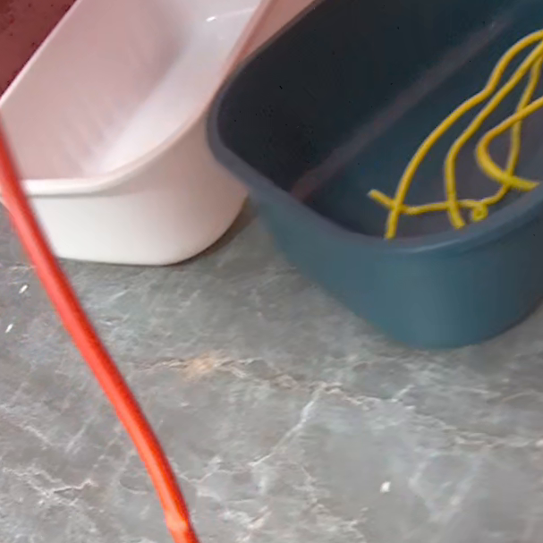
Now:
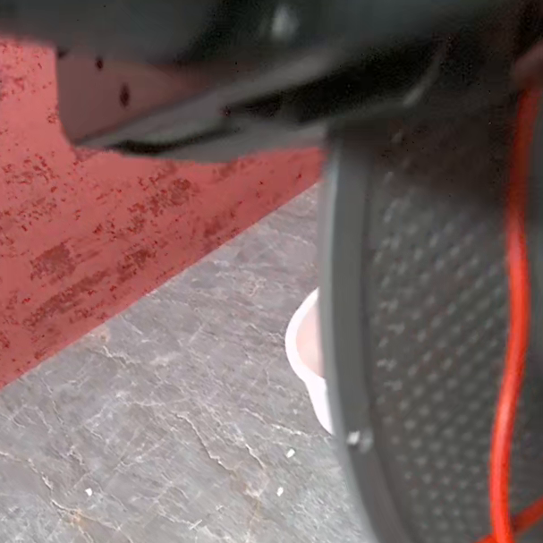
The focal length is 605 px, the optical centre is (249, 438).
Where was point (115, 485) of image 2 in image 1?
out of view
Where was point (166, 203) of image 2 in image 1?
out of view
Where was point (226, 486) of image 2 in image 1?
out of view
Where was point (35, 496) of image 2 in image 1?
out of view
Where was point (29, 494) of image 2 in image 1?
out of view
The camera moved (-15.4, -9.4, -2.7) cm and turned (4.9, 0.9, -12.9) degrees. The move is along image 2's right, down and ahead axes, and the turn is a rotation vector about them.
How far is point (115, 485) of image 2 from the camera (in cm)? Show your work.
Same point in image 1: out of view, so can't triangulate
Depth ≈ 42.4 cm
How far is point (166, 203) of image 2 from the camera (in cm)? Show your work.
Same point in image 1: out of view, so can't triangulate
Depth ≈ 59.5 cm
